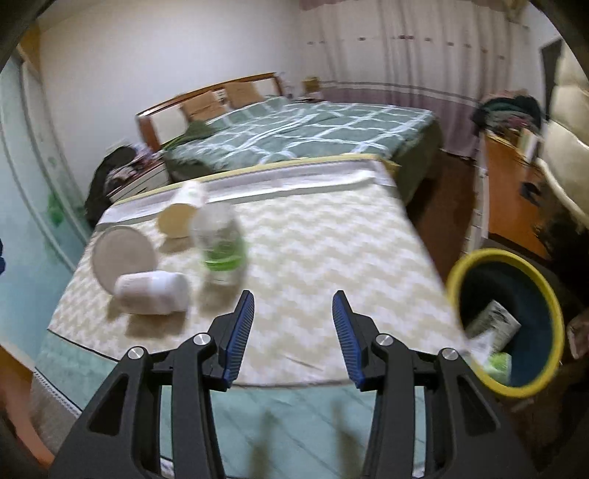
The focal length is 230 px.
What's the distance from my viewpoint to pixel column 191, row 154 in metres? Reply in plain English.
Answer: That's 1.37 metres.
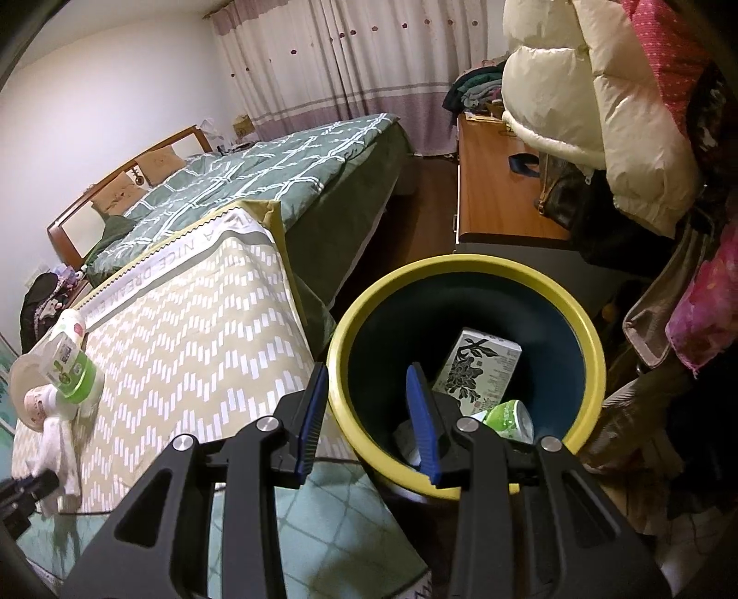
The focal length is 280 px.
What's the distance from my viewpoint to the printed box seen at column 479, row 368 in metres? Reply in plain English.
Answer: That's 0.29 metres.
